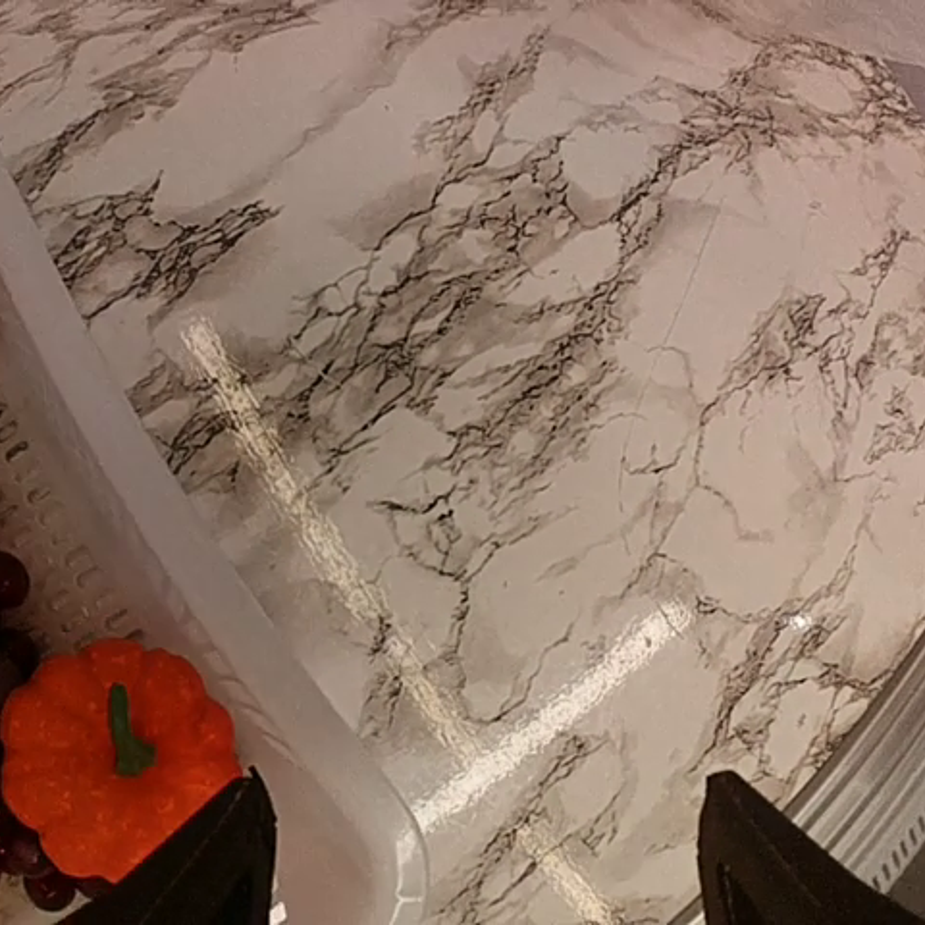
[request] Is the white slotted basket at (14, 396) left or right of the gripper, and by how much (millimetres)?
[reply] 186 left
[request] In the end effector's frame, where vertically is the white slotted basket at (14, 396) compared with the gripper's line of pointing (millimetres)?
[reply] 27 up
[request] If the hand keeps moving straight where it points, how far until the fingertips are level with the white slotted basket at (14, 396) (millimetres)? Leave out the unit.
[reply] 144
